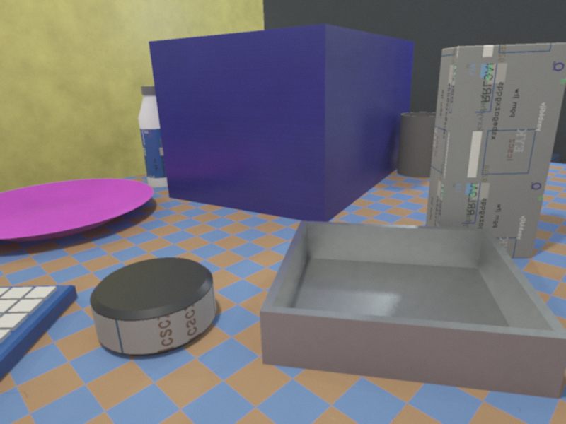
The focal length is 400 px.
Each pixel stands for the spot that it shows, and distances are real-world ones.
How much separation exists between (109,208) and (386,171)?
442mm

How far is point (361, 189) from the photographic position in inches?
22.71

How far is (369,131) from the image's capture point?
57.0cm

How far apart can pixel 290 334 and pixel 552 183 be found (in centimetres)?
56.9

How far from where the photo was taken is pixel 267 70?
0.454 m

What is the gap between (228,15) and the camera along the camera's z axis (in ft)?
3.564

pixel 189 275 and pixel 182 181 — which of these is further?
pixel 182 181

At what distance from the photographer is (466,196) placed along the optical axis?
358 millimetres

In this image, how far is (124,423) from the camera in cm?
21.0

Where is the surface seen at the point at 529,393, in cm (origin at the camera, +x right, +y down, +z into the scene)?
(13.7, 10.1, 21.9)

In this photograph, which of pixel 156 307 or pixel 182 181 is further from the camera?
pixel 182 181

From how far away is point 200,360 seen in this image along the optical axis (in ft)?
0.839

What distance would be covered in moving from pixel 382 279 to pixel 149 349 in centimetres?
19.4

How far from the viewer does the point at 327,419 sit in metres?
0.209

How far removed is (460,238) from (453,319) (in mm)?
92

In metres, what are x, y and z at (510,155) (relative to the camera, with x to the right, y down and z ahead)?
(0.198, -0.050, 0.345)

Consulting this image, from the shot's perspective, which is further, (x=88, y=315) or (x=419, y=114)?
(x=419, y=114)
